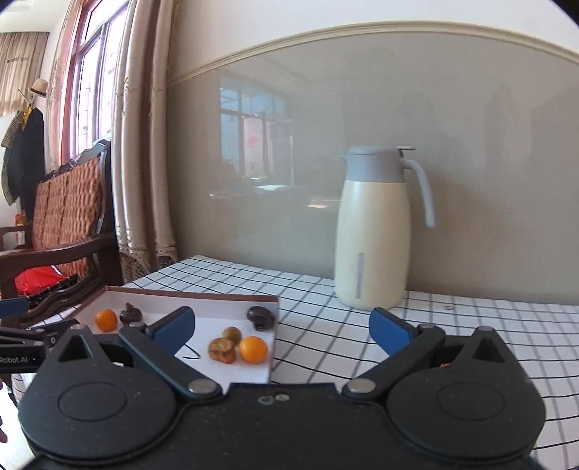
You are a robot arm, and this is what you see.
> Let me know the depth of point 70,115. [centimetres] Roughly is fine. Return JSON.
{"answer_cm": 139}
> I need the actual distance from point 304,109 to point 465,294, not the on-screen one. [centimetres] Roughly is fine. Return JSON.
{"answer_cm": 53}
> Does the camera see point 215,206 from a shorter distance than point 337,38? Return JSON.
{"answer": false}
